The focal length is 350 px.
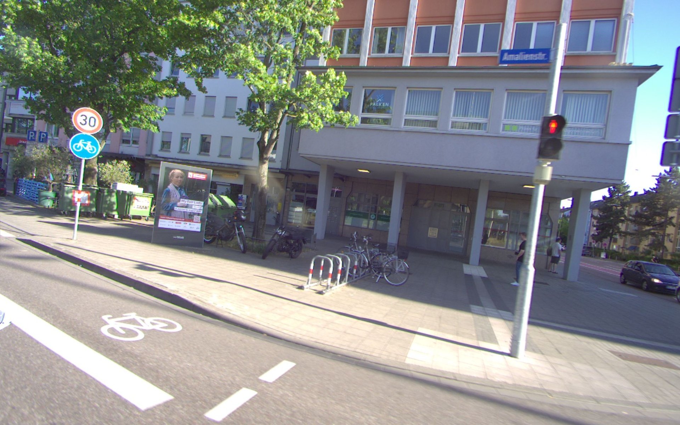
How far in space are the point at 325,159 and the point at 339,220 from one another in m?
7.26

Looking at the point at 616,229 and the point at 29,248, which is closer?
the point at 29,248

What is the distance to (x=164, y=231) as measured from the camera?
10244mm

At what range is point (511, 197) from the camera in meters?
20.4

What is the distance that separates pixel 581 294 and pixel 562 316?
16.3 feet

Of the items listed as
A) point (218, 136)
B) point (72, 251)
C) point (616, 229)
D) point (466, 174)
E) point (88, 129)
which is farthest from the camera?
point (616, 229)

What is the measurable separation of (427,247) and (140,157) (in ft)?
75.5

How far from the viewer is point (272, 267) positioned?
904 centimetres

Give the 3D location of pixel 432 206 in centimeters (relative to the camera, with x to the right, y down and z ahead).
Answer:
(564, -95, 2170)

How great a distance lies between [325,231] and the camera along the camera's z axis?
790 inches

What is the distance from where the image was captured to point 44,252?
748 centimetres

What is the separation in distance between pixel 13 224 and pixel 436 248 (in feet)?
63.6

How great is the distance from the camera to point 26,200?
1874 centimetres

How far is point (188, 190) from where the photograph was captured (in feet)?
34.1

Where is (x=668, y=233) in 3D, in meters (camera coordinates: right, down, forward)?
(57.40, 2.02, 61.33)

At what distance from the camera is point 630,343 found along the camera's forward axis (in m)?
6.62

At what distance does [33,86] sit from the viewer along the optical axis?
627 inches

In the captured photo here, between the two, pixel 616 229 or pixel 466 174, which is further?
pixel 616 229

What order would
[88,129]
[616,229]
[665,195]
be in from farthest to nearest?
[616,229] → [665,195] → [88,129]

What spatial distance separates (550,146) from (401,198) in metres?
13.7

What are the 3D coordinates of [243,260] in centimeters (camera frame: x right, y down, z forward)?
(-267, 101, 951)

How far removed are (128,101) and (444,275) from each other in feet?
49.1

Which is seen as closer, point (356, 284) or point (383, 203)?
point (356, 284)
